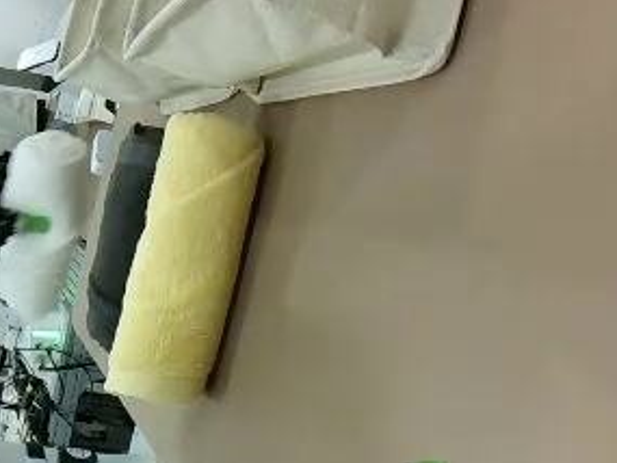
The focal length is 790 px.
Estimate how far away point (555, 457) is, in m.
0.261
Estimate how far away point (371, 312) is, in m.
0.403
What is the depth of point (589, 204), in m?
0.268
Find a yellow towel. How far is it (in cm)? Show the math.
Position in the image: (182, 271)
Edges: (151, 400), (223, 117)
Span in pixels = √((223 - 151)² + (400 - 117)²) = 292 px
Real span ≈ 21.1 cm
Distance from the camera = focal length · real span / span in pixels = 790 · 21.1 / 292 = 57.1 cm
